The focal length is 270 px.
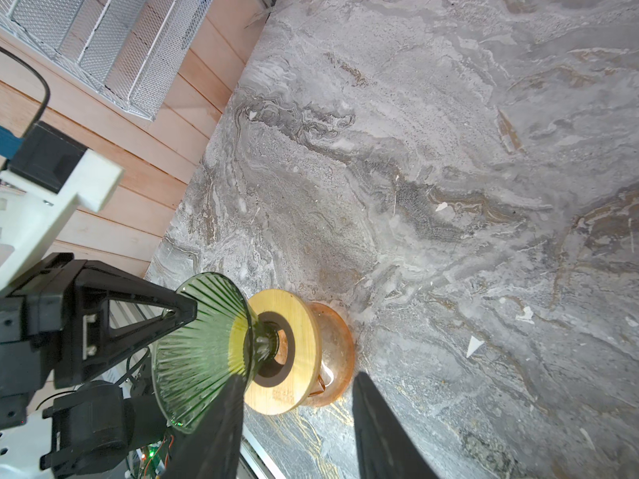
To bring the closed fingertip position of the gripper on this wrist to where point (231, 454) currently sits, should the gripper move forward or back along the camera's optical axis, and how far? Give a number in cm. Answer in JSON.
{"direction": "back", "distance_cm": 3.1}

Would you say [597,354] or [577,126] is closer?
[597,354]

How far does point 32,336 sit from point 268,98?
482 millimetres

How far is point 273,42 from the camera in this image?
54.2 cm

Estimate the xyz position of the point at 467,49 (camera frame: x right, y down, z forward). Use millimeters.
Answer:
(178, -217, 338)

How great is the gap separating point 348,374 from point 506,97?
0.326 metres

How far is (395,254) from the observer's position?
1.027 ft

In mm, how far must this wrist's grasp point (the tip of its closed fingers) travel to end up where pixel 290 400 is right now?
142

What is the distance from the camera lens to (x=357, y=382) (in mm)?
91

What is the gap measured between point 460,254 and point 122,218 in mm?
633

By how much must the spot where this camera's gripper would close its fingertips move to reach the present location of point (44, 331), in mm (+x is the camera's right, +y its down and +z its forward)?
(-133, -4, 33)

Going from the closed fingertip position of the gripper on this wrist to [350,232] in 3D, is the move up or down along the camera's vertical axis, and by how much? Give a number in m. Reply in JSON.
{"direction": "up", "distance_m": 0.057}

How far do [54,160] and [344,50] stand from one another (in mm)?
432

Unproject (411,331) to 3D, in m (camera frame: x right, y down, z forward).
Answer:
(0.092, 0.088, 0.285)

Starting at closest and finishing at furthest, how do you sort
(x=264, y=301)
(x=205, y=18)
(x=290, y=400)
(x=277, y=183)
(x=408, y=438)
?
(x=408, y=438), (x=290, y=400), (x=264, y=301), (x=277, y=183), (x=205, y=18)

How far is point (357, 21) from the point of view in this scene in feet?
1.447

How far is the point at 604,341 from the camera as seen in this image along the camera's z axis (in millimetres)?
225

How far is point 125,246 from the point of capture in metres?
0.573

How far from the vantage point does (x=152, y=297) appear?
184mm

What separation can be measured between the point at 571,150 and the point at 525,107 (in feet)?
0.197

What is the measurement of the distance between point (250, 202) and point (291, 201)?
0.084m

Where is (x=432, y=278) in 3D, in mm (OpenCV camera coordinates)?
(115, 37, 289)

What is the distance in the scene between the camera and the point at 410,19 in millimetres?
390

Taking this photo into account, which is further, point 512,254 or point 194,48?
point 194,48

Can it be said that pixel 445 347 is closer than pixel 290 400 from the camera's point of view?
No

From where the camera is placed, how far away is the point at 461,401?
0.252 metres

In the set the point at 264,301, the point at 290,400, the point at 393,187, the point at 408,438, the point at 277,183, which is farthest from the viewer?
the point at 277,183
